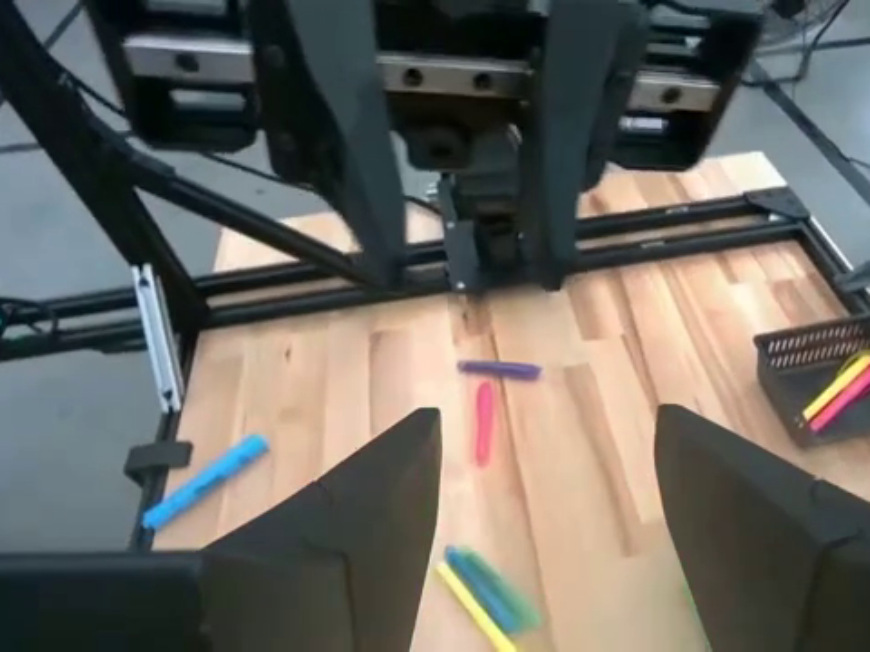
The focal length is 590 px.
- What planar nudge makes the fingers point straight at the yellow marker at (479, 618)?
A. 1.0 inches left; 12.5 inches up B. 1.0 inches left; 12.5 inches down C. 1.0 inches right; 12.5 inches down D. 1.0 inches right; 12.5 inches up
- B
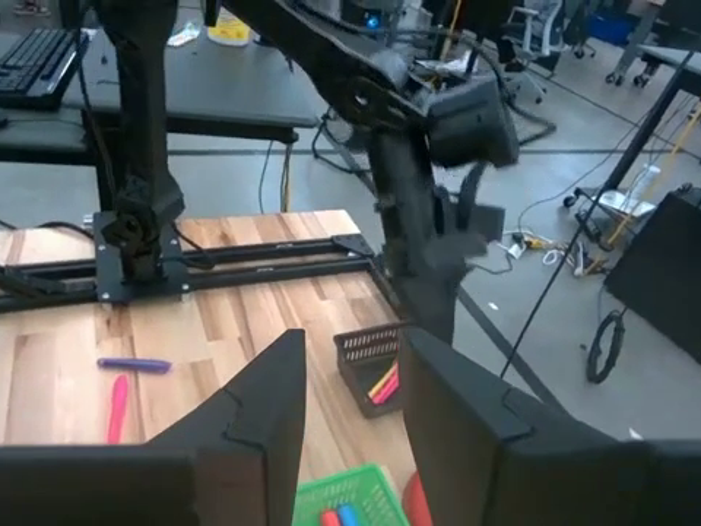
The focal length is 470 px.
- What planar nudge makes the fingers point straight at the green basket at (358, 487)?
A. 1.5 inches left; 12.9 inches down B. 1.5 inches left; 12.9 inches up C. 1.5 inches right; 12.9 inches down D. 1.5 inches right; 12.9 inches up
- C
